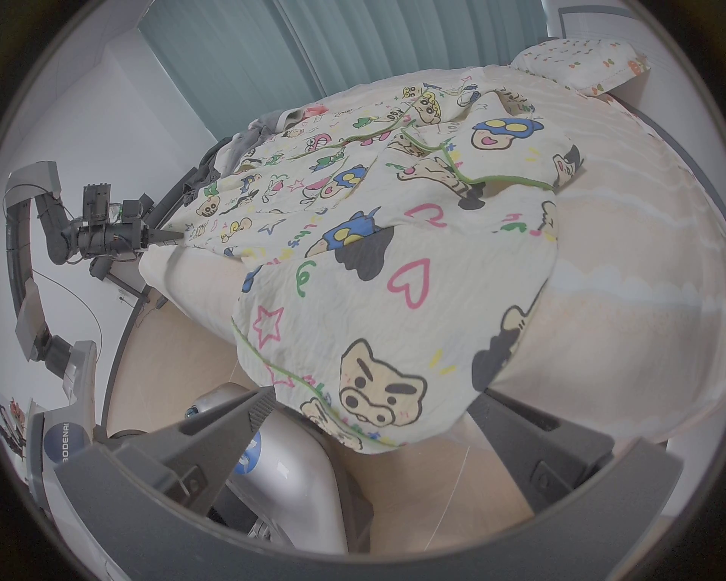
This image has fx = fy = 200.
camera proximity the point at x=272, y=301 vs the point at x=420, y=235	The point at x=420, y=235
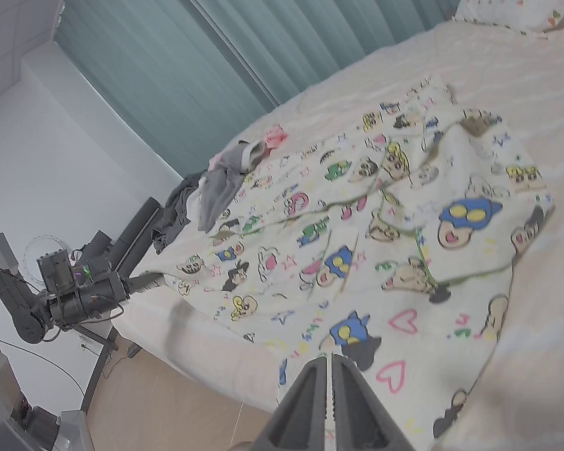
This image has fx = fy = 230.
camera proximity the point at x=380, y=300 vs the point at x=236, y=160	The point at x=380, y=300
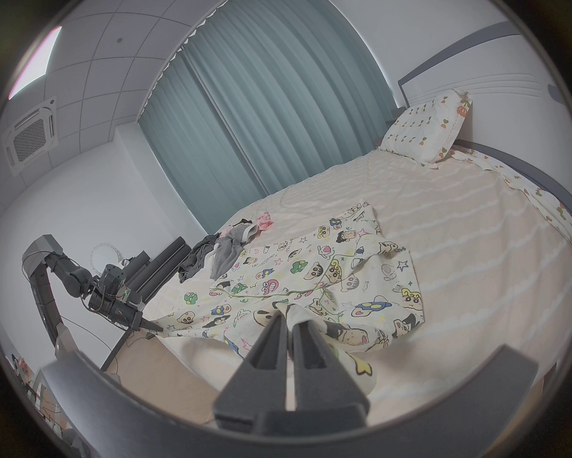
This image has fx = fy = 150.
camera proximity the point at x=262, y=230 vs the point at x=262, y=152	The point at x=262, y=230
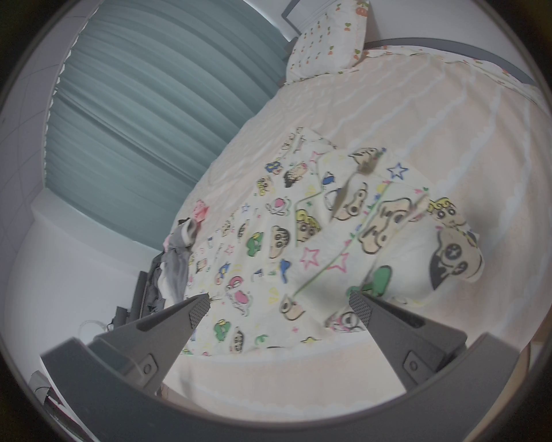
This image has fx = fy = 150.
camera proximity the point at x=197, y=186 vs the point at x=175, y=245	The point at x=175, y=245
